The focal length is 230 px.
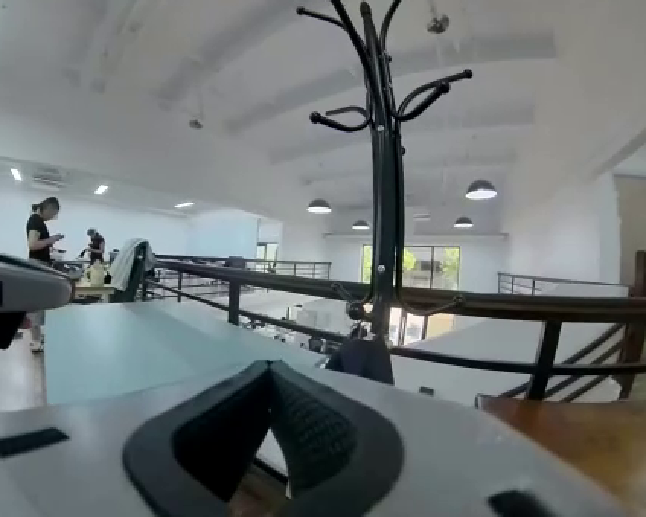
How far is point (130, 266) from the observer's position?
4.550ft

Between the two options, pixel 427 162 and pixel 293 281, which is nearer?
pixel 293 281

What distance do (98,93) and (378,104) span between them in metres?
4.828

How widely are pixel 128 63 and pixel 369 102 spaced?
402.8 cm

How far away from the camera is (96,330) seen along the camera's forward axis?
2.355ft

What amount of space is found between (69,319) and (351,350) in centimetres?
137.0

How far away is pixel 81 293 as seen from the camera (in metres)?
1.354

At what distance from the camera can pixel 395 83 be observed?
3053mm

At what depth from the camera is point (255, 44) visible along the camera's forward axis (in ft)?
7.407

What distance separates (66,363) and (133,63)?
400.4 centimetres

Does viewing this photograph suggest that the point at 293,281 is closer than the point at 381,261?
No

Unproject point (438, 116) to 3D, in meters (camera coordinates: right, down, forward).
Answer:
(2.089, -2.393, 3.579)

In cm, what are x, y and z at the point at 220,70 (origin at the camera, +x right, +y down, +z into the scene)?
(-138.7, -282.9, 261.1)

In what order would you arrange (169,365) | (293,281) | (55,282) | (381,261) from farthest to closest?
(293,281) > (169,365) > (381,261) > (55,282)

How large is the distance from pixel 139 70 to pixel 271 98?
222.0 centimetres

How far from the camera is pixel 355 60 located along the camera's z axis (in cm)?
267.4

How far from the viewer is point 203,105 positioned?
3315mm

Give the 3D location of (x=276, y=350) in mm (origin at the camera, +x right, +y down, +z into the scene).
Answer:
(-199, 418, 993)

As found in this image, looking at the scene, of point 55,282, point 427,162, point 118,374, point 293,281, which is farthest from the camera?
point 427,162

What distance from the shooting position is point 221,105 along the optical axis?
3.397 m

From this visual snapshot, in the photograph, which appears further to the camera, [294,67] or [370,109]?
[294,67]

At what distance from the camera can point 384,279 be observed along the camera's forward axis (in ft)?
1.342

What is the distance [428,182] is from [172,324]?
6.335 meters
